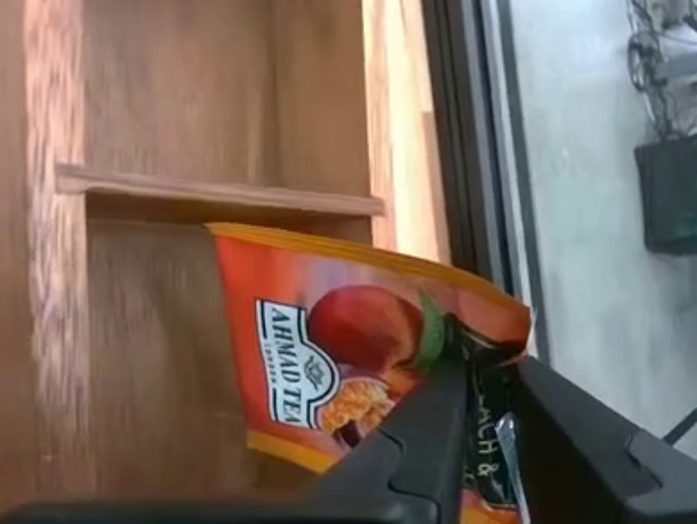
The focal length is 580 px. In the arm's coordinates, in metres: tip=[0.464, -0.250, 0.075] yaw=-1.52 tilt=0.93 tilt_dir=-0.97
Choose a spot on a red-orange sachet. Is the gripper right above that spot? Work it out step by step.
Red-orange sachet: at (326, 359)
Going straight down, the gripper lands at: (245, 351)
Gap right in the picture ≈ -0.022 m (measured parallel to the ground, though from here the point appears right of the landing spot)
Gap up in the picture ≈ 0.003 m
Picture right, in the arm's axes = (cos(yaw), sin(yaw)) = (cos(-1.52), sin(-1.52)) = (0.051, -0.999)
Picture up, in the arm's axes = (-sin(yaw), cos(yaw)) = (0.999, 0.051)
Move = gap right × picture right + gap up × picture up = -0.022 × (0.051, -0.999) + 0.003 × (0.999, 0.051) = (0.002, 0.022) m
New position = tip + move = (0.464, -0.250) + (0.002, 0.022) = (0.466, -0.228) m
Distance to move = √(0.002² + 0.022²) = 0.022 m
Lined up (within 0.02 m)? 0.022 ≥ 0.02, so no
